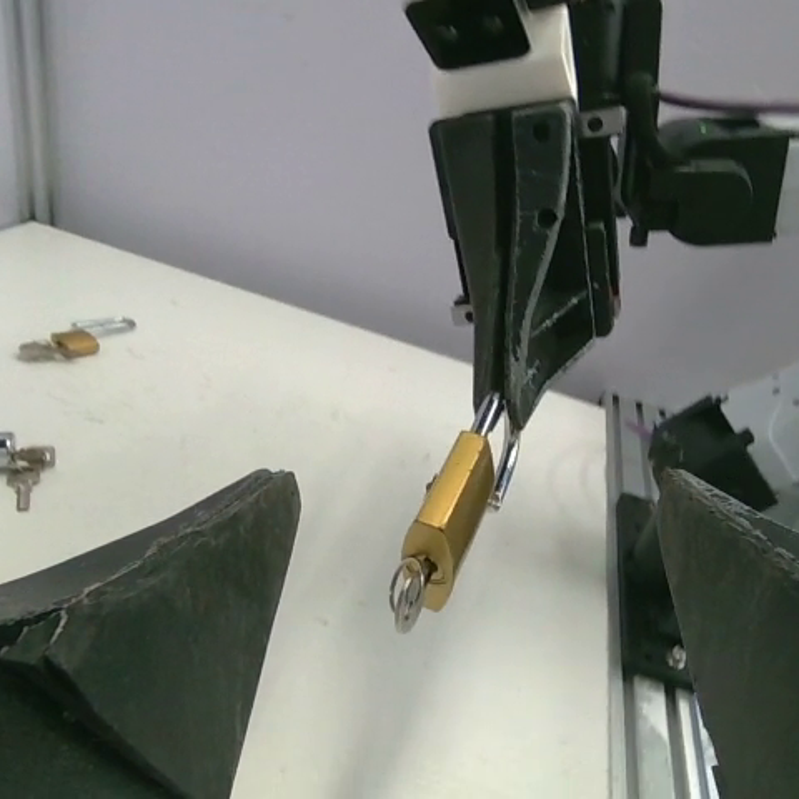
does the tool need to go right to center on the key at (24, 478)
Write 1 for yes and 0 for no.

0

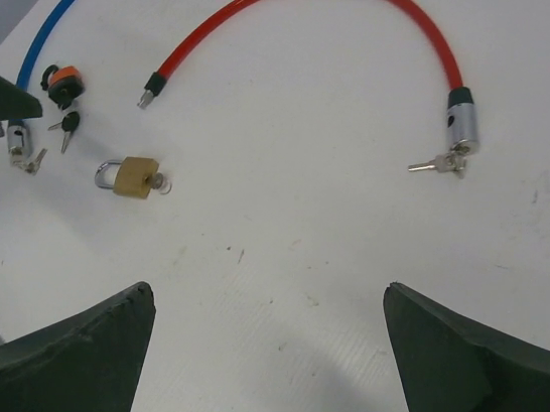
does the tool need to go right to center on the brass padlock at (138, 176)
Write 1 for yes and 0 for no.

0

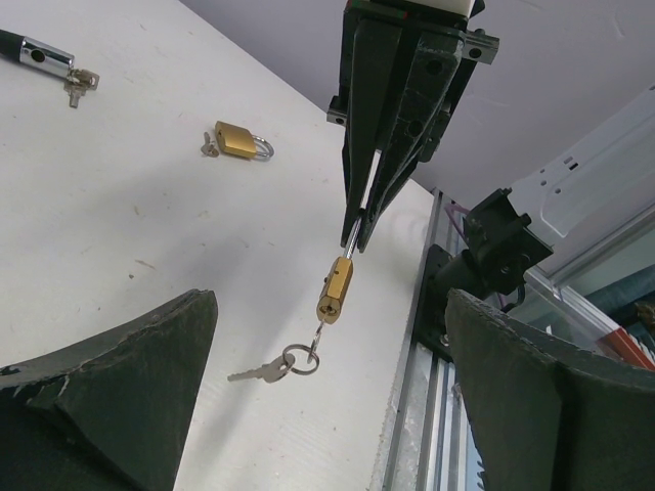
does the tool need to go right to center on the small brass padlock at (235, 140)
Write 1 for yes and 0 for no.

0

